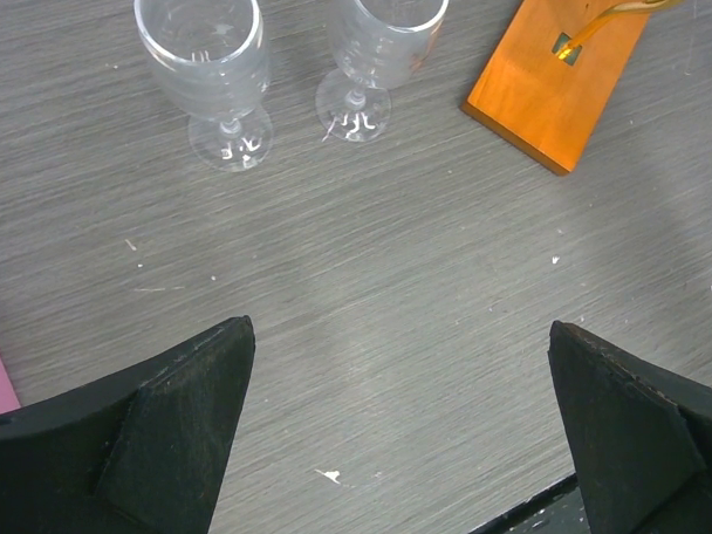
**Question:** does the camera sit more than 800 millimetres from pixel (476, 481)
**Answer:** no

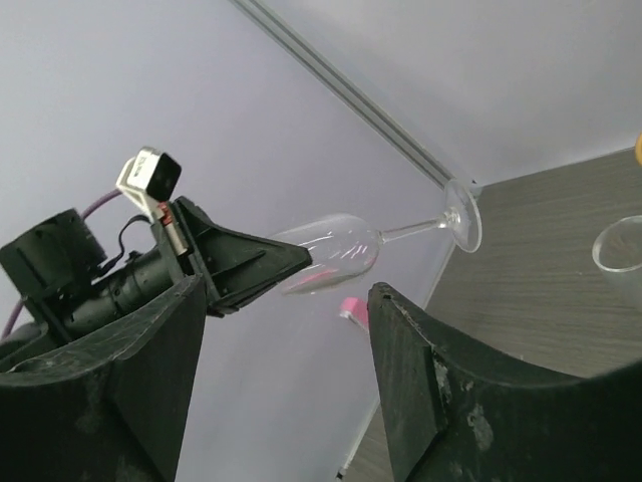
**Question:** does the camera sit more than 30 millimetres from pixel (65, 457)
**Answer:** yes

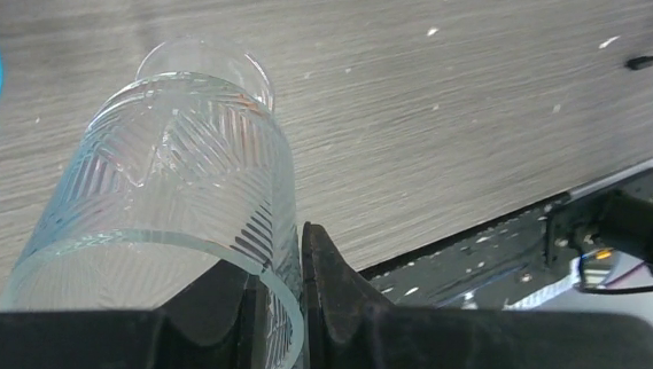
**Question:** does the camera sit more than 740 millimetres from pixel (352, 146)
**Answer:** no

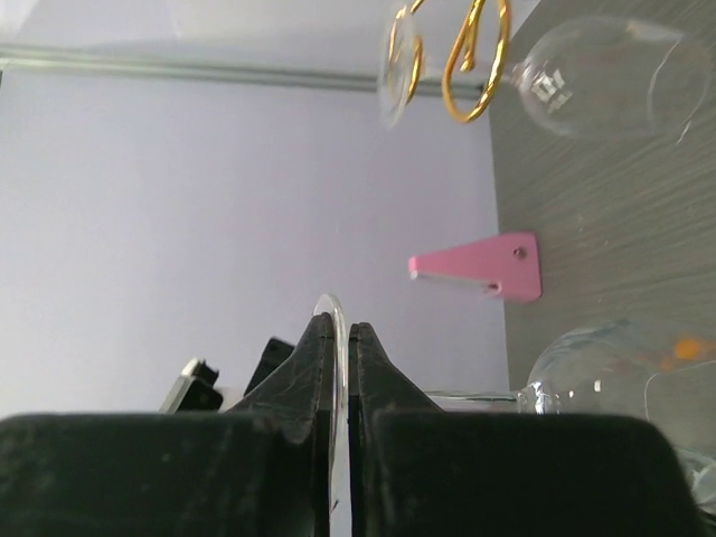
**Question:** does the camera sit more than 1400 millimetres from pixel (36, 220)
**Answer:** no

